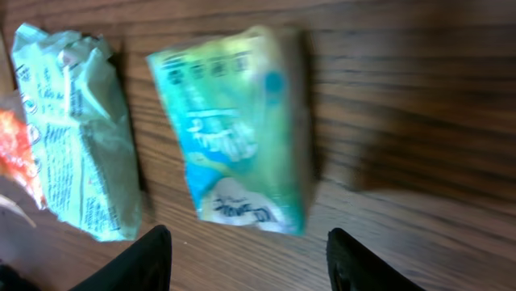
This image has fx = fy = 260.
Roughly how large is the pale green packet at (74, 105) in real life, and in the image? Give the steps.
Real span: about 12.2 cm
Edge pixels: (59, 32), (102, 240)
Apparent span = sqrt((102 - 59)^2 + (240 - 32)^2) = 212 px
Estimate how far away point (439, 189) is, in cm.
9.4
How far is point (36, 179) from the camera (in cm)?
18.2
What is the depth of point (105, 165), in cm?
14.2
